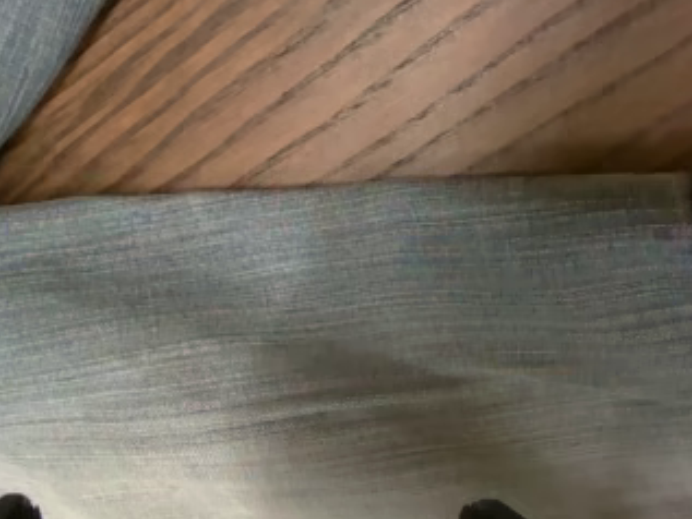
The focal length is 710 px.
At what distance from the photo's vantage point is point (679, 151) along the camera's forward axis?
0.164 m

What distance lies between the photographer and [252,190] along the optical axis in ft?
0.600

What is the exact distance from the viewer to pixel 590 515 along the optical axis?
0.185 metres

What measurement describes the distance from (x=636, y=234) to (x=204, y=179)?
104 mm

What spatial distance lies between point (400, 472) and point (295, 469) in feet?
0.091

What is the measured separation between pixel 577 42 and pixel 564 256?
0.154 ft

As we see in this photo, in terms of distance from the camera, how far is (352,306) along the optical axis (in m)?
0.183

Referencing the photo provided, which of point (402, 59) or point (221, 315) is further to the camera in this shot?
point (221, 315)

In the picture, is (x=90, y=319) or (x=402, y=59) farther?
(x=90, y=319)

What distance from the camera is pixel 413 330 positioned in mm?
181

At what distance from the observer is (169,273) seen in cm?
19.1

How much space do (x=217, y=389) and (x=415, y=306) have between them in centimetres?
5.8

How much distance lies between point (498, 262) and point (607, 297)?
2.5 centimetres

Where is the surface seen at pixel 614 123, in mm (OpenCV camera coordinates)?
(58, -30, 165)

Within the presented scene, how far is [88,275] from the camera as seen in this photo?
195mm

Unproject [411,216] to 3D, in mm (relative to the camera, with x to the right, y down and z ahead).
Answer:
(15, -10, 175)

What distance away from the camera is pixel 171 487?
0.652 feet

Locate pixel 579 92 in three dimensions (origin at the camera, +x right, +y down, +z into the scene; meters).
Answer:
(0.050, -0.037, 0.165)

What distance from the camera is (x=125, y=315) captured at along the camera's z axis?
0.636 ft

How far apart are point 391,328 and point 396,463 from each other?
3.7cm
